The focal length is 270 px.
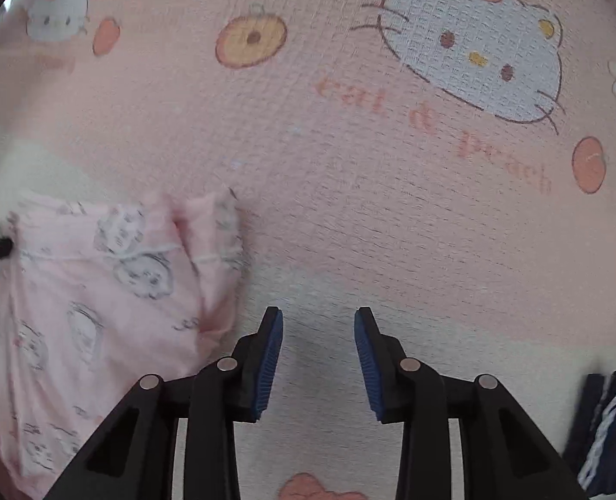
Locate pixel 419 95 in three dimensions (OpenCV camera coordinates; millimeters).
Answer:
(70, -99, 137)

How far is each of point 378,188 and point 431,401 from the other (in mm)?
104

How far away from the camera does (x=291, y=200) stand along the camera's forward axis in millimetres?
135

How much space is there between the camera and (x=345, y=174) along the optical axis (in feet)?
0.442

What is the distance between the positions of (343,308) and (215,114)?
0.140 meters

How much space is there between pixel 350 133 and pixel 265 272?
88 mm

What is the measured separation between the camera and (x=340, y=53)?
0.143m

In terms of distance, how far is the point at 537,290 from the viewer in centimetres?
11.7

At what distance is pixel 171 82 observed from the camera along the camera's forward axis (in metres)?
0.157

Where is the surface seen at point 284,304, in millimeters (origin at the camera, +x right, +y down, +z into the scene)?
(-11, 27, 129)

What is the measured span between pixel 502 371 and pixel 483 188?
0.356 ft

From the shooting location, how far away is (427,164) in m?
0.132

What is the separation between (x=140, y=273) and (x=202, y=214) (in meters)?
0.045

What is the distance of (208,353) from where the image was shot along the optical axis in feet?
0.387

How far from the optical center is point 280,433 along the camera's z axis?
4.68 inches

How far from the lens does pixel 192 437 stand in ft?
0.164

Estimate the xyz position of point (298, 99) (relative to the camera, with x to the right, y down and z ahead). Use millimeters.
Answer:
(-6, -91, 143)

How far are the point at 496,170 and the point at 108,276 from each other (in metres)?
0.237
